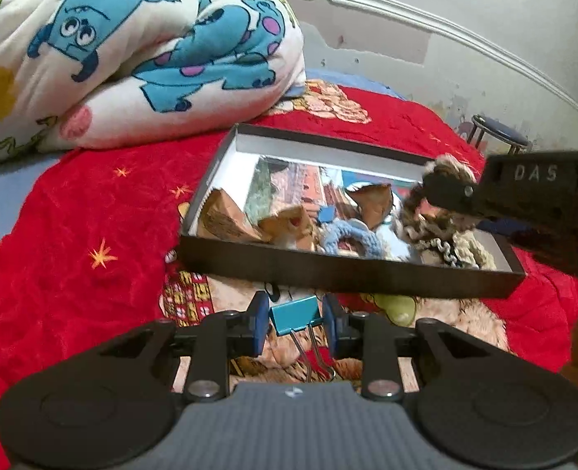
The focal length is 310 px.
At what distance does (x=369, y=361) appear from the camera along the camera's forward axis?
7.3 cm

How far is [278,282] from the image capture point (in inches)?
9.85

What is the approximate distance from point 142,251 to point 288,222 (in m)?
0.129

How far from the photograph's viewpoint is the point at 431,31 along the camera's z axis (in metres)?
1.092

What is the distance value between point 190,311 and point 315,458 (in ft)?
0.630

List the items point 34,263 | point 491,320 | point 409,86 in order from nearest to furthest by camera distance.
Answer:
1. point 34,263
2. point 491,320
3. point 409,86

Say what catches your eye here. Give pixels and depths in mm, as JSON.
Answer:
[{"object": "blue scrunchie", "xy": [352, 233], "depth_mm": 285}, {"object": "blue binder clip", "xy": [295, 319], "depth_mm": 142}, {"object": "red bedspread", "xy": [72, 260], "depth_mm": 206}, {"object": "black box", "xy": [340, 270], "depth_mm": 237}]

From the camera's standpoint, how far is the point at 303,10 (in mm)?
981

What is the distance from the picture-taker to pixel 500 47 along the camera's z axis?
3.802 feet

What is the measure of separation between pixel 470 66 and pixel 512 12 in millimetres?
495

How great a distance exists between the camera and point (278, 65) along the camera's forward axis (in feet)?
1.424

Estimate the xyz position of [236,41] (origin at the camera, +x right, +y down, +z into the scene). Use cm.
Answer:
(-7.9, -28.7, 38.9)

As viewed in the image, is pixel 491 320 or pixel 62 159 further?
pixel 62 159

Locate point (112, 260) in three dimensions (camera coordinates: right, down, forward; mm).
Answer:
(-149, 22, 229)

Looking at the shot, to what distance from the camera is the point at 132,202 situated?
0.946ft

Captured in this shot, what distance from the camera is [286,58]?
44.2 cm

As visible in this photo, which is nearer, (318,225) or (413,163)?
(318,225)

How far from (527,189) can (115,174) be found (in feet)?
1.243
